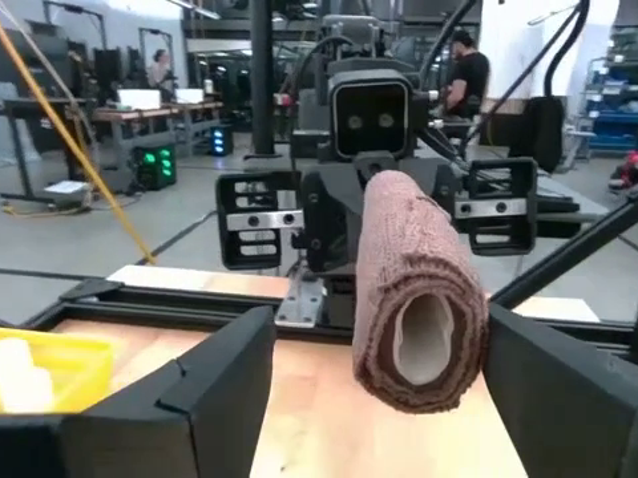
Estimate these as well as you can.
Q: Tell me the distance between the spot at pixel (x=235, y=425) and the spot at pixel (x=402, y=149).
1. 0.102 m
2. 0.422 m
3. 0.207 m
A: 3
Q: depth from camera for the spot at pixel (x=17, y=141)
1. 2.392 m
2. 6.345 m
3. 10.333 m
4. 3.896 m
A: 4
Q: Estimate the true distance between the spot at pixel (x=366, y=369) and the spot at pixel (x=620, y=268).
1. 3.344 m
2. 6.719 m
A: 1
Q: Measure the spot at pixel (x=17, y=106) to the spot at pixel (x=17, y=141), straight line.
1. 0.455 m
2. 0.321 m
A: 2
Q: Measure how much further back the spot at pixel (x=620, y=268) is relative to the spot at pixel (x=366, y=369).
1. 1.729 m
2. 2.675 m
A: 2
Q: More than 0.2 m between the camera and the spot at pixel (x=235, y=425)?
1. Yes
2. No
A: 2
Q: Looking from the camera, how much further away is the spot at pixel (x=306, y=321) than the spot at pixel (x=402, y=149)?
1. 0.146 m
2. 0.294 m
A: 2
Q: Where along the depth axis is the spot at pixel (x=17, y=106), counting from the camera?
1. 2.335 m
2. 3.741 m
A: 2
